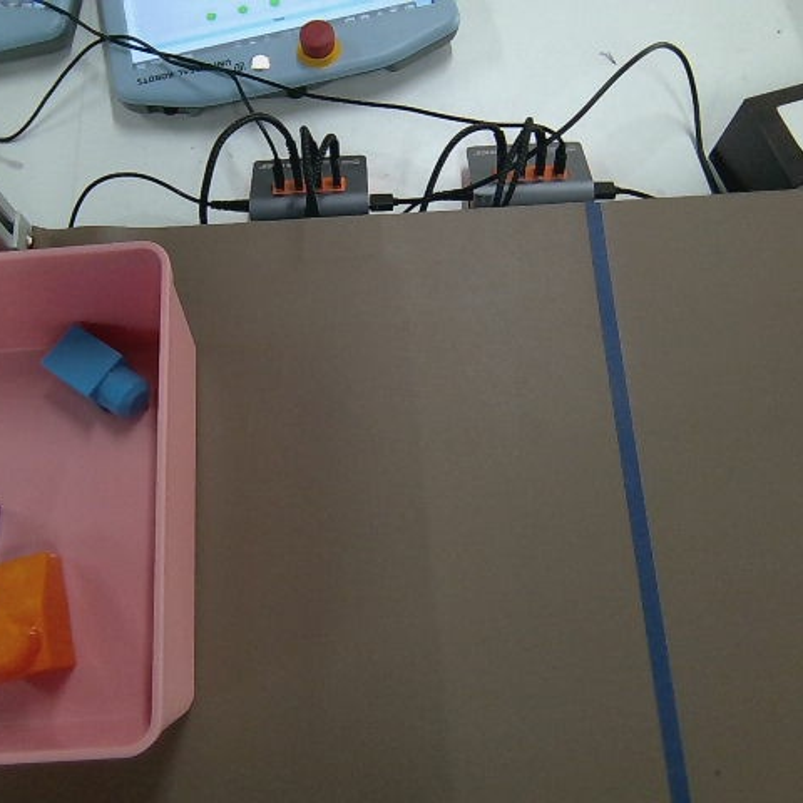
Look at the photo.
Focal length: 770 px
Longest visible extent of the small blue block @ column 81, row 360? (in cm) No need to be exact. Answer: About 6 centimeters
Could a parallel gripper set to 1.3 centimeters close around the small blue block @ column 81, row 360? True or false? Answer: False
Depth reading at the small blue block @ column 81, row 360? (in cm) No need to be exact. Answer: About 45 centimeters
